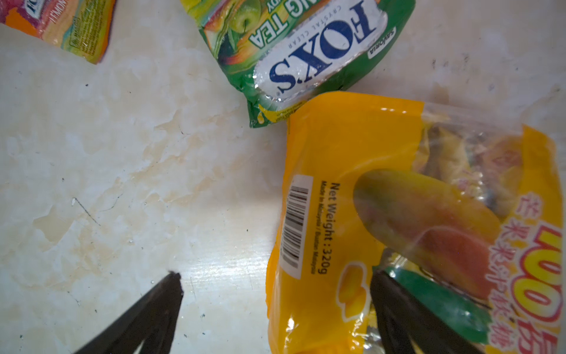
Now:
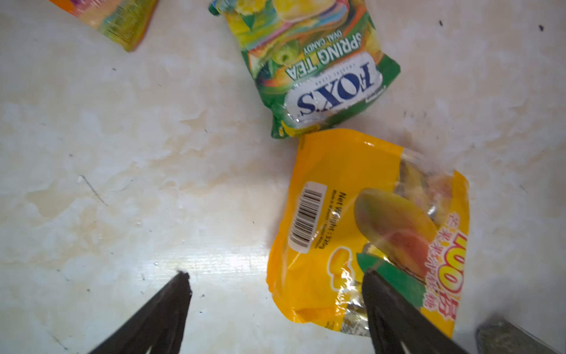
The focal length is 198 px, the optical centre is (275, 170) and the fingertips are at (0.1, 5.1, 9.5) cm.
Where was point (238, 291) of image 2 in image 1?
[241, 309]
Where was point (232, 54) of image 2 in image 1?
[197, 40]
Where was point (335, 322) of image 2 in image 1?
out of view
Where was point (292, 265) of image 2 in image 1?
[283, 290]
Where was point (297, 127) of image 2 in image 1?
[279, 109]
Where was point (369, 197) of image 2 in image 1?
[375, 183]
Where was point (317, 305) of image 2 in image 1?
[319, 343]
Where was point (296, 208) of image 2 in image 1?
[285, 212]
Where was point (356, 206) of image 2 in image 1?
[357, 199]
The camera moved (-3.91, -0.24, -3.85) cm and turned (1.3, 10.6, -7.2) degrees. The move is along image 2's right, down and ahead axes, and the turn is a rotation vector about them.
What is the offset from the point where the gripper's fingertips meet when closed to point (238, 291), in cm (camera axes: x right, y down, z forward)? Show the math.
Match in image 1: (241, 309)
Lens distortion: small
Without the rotation = (241, 309) rotated by (-1.3, -10.6, 7.2) degrees = (181, 316)
Shift in x = 181 - 238 = -57 px
Pixels from centre = 181 - 275 = -94 px
Depth = (focal length * move right - pixels from centre * move ahead) / shift = (198 * (-3.91) - (-94) * (-3.85)) / (-57) = (-774.18 - 361.9) / (-57) = -1136.08 / (-57) = 19.9 cm
Right of the camera ≈ -3.7 cm
Down from the camera ≈ 11.3 cm
From the fingertips = (right, down, depth) - fingertips = (-3.7, 11.3, 19.9) - (0.1, 5.1, 9.5) = (-3.8, 6.2, 10.4) cm
Between the fingers? no
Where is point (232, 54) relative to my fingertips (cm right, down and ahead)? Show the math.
Match in image 1: (197, 40)
Lens distortion: small
Without the rotation = (197, 40) rotated by (-1.3, -10.6, 7.2) degrees = (171, 24)
Shift in x = 171 - 232 = -61 px
Pixels from centre = 171 - 275 = -104 px
Depth = (focal length * move right - pixels from centre * move ahead) / shift = (198 * (-3.91) - (-104) * (-3.85)) / (-61) = (-774.18 - 400.4) / (-61) = -1174.58 / (-61) = 19.3 cm
Right of the camera ≈ -4.2 cm
Down from the camera ≈ -10.5 cm
From the fingertips = (right, down, depth) - fingertips = (-4.2, -10.5, 19.3) - (0.1, 5.1, 9.5) = (-4.3, -15.6, 9.8) cm
Between the fingers? no
